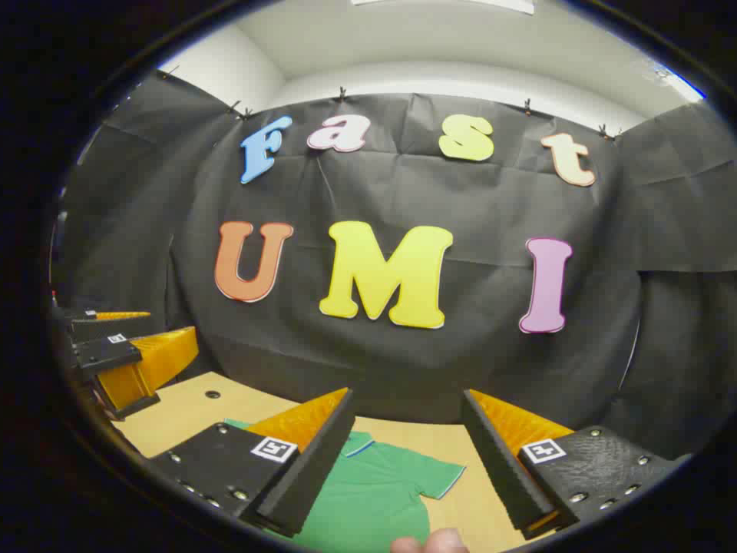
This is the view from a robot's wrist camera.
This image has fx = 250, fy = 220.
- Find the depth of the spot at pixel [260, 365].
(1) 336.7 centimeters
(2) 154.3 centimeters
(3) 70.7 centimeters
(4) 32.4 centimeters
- (3) 70.7 centimeters
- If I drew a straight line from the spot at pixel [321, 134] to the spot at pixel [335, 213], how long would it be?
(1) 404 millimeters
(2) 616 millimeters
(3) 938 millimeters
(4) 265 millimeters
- (1) 404 millimeters
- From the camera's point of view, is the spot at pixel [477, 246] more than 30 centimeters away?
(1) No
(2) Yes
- (2) Yes
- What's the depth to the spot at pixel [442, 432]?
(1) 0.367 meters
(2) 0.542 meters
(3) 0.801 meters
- (2) 0.542 meters
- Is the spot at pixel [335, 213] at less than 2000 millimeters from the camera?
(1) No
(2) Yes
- (2) Yes
